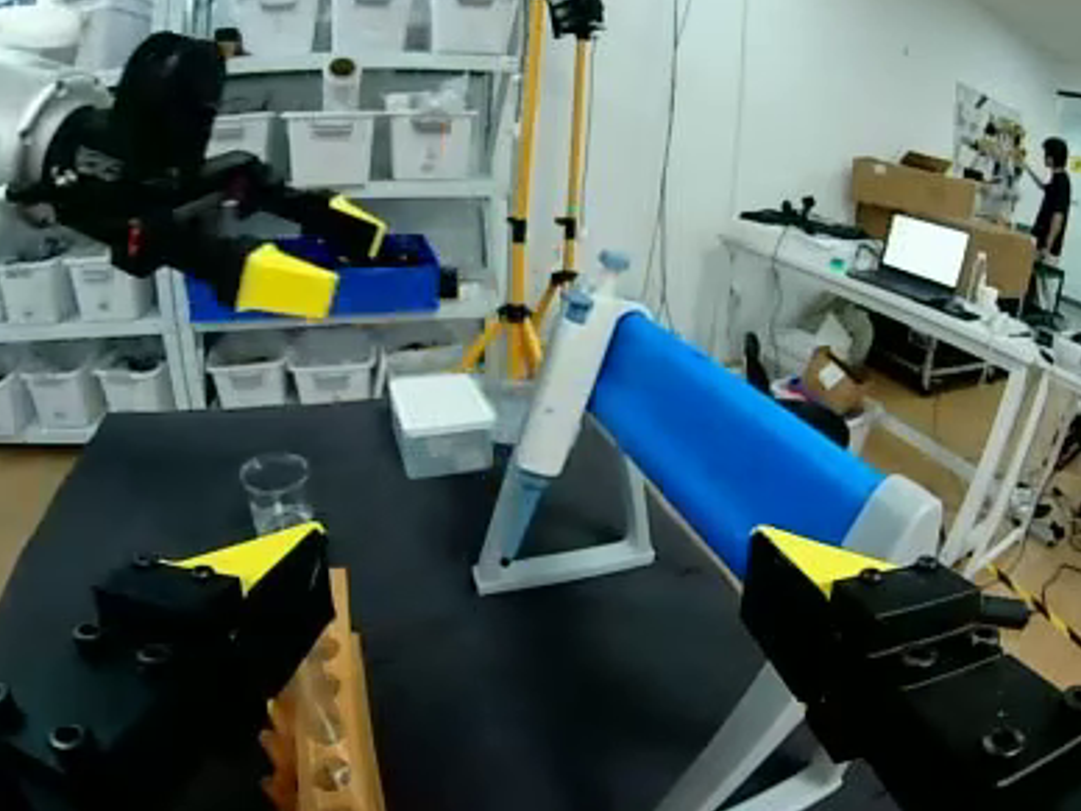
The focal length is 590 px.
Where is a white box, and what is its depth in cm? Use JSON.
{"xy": [438, 419], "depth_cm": 63.4}
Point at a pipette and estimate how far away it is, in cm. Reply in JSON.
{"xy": [547, 430], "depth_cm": 36.2}
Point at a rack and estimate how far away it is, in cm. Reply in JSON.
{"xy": [332, 798], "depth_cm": 20.1}
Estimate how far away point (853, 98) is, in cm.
284.2
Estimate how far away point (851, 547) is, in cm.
16.8
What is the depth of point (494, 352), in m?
2.225
